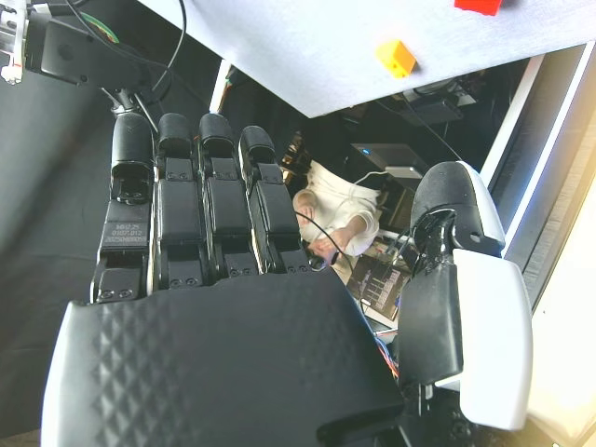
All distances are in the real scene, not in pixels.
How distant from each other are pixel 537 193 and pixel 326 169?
1.194m

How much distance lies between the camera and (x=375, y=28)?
0.292 m

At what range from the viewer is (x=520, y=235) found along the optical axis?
1.386 ft

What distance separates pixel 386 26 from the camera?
284mm

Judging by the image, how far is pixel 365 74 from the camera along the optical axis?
0.376 metres

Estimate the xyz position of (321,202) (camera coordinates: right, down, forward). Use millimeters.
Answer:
(106, -196, 1544)

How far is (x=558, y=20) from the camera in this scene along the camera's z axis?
0.662 feet

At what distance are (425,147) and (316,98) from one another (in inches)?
21.29

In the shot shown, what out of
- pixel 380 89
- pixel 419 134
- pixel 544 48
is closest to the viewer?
pixel 544 48

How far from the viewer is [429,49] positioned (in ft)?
0.943

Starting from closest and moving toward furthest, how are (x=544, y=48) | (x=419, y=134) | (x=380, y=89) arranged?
(x=544, y=48)
(x=380, y=89)
(x=419, y=134)

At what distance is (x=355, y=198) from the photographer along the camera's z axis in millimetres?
1517

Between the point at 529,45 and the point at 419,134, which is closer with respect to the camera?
the point at 529,45

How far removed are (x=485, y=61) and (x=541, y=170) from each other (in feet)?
0.765

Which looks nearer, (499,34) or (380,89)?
(499,34)

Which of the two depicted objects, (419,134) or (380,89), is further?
(419,134)

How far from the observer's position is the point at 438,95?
66.4 centimetres

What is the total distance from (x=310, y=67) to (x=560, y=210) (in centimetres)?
39.9

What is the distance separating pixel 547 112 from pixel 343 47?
331 millimetres

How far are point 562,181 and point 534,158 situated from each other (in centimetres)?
5.3

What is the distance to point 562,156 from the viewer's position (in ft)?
1.304

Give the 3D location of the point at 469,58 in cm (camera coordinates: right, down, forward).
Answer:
(16.2, -17.5, 27.5)

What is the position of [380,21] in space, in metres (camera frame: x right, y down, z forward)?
(0.077, -0.214, 0.282)
